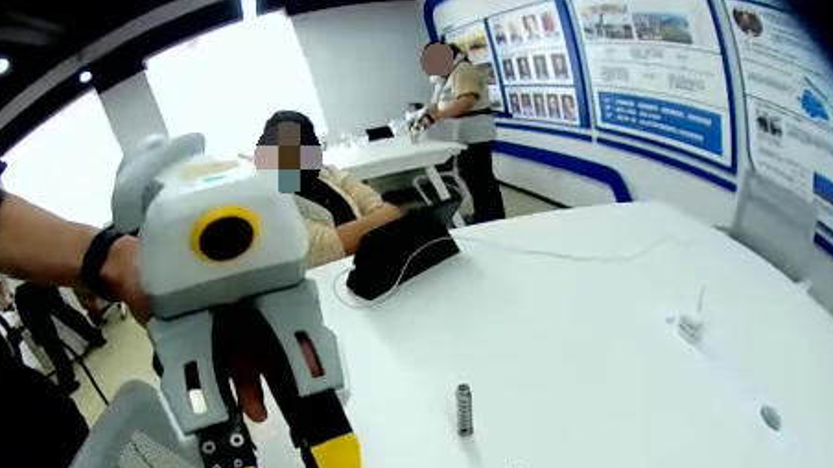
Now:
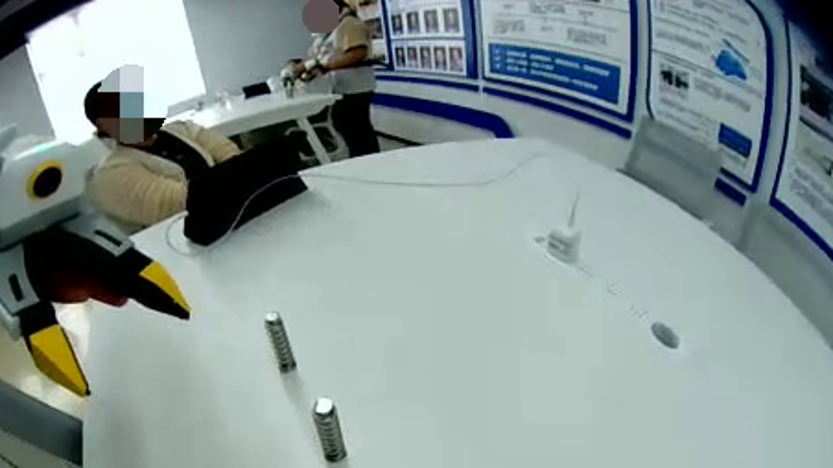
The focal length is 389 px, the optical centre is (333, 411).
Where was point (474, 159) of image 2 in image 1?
[610, 231]
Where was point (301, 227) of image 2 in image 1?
[459, 291]
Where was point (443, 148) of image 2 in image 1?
[578, 215]
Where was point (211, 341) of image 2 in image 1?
[388, 399]
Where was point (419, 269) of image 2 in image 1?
[572, 347]
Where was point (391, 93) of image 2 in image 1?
[510, 141]
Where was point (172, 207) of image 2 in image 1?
[323, 252]
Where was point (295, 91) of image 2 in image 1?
[420, 137]
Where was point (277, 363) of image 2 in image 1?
[457, 428]
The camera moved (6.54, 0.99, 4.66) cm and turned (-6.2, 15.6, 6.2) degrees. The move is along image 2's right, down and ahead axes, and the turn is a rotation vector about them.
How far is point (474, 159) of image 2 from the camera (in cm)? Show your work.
Same point in image 1: (610, 231)
Lens distortion: too large to triangulate
Estimated depth ≈ 65.8 cm
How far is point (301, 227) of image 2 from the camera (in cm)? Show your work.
Same point in image 1: (459, 291)
Lens distortion: too large to triangulate
Estimated depth ≈ 51.7 cm
